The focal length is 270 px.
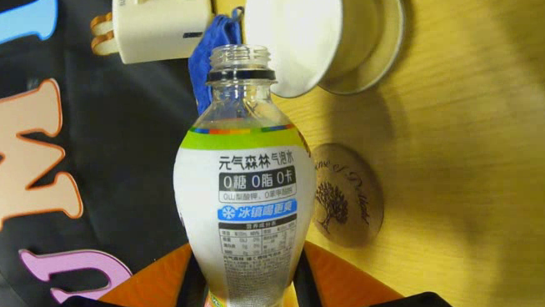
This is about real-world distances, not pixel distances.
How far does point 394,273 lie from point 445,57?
0.527ft

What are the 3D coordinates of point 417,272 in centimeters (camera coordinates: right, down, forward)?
(9.8, 9.0, 14.2)

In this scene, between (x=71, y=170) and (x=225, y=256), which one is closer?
(x=225, y=256)

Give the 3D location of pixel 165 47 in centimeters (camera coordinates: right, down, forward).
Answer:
(-17.9, -20.1, 39.1)

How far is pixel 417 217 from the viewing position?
0.457 feet

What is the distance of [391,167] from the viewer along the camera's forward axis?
5.94 inches

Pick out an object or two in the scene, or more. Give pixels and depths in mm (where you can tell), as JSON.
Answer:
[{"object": "table", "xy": [508, 107]}, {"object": "coaster", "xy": [345, 194], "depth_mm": 189}, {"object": "teacup", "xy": [304, 20], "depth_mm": 117}, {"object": "water bottle", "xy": [243, 209]}]

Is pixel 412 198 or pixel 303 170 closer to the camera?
pixel 303 170

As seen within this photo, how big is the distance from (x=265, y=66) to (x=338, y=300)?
10.6cm

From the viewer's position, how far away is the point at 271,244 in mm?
90

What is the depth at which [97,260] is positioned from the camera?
0.485 m

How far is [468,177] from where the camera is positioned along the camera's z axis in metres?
0.105

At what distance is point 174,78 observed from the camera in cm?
60.7

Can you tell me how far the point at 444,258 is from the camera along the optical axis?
123 mm

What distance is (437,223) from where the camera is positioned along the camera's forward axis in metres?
0.126

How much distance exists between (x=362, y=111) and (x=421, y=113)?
0.144ft

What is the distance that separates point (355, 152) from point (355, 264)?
4.27 inches

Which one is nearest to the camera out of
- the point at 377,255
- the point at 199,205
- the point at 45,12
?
the point at 199,205
